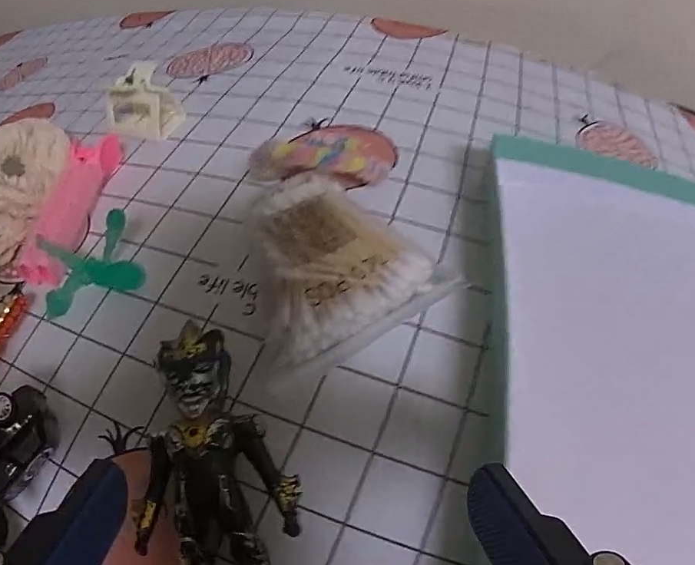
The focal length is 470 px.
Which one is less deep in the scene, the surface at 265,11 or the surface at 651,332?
surface at 651,332
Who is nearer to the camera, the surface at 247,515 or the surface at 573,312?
surface at 247,515
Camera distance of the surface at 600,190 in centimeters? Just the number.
24.4
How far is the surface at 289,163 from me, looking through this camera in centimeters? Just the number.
21.4
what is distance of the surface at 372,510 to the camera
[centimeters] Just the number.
15.6
